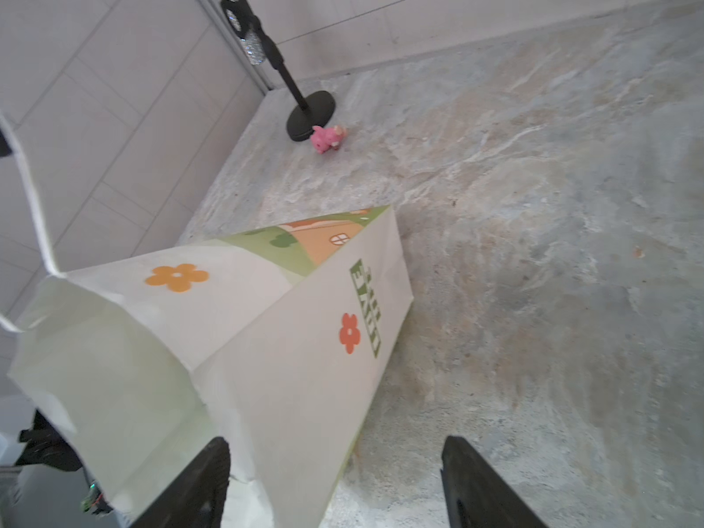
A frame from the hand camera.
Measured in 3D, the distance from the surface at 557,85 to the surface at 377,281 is 35 cm.
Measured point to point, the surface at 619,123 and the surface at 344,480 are 46 cm apart.
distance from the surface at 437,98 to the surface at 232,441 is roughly 52 cm
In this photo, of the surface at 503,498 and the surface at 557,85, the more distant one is the surface at 557,85.
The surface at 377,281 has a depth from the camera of 27 cm.
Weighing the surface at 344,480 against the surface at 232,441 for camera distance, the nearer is the surface at 232,441.
